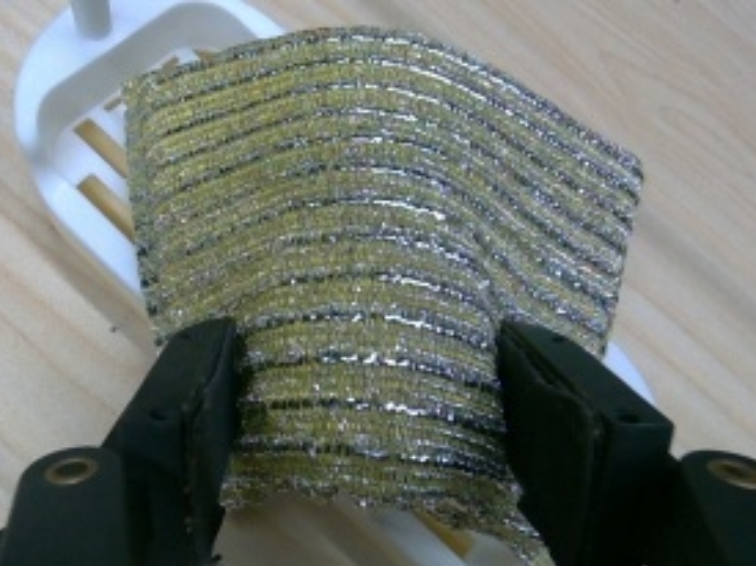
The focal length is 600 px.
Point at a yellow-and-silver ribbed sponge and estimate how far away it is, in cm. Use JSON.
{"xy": [380, 204], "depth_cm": 9.3}
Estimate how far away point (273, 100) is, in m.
0.100
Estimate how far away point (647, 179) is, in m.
0.184
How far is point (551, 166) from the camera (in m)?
0.109
